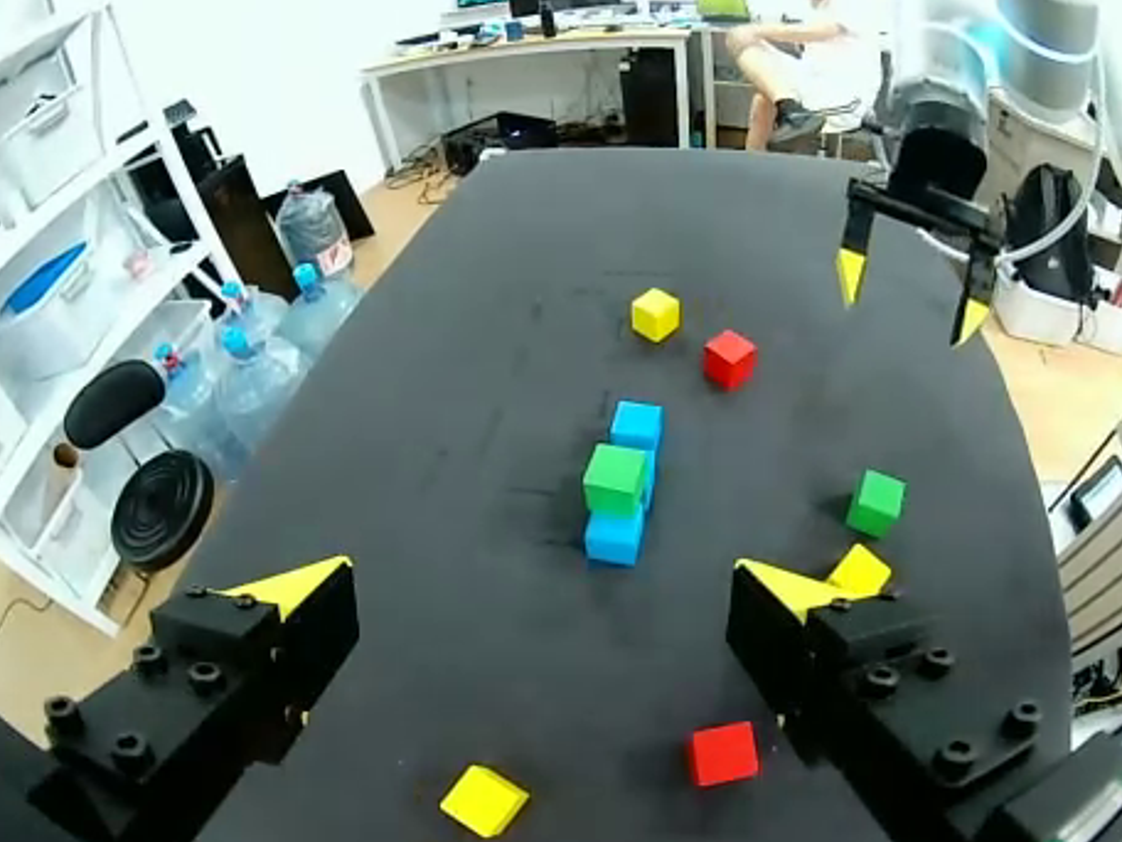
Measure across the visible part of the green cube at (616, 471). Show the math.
True size ≈ 4.1 cm
Opposite edges: (609, 516), (620, 448)
Size in the image = sqrt((620 - 609)^2 + (516 - 448)^2) = 69 px
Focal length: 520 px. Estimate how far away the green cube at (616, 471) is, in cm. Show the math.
Distance = focal length * true size / size in the image = 520 * 4.1 / 69 = 30.9 cm
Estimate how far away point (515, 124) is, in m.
2.82
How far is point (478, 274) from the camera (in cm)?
57.2
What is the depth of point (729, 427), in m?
0.37
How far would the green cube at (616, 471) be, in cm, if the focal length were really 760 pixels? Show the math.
Distance = focal length * true size / size in the image = 760 * 4.1 / 69 = 45.2 cm
